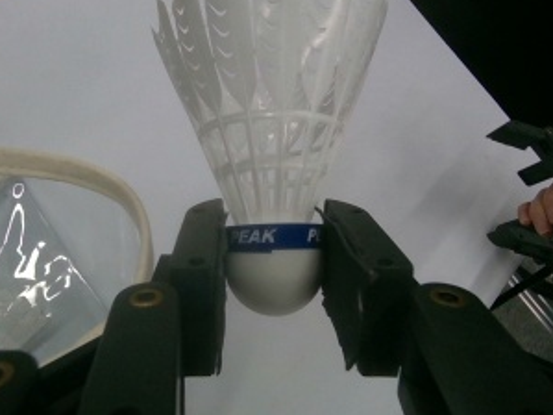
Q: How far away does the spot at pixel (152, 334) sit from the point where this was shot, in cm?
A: 6.1 cm
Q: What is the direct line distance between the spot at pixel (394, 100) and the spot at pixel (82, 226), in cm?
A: 35.9 cm
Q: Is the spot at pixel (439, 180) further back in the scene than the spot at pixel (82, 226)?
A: yes
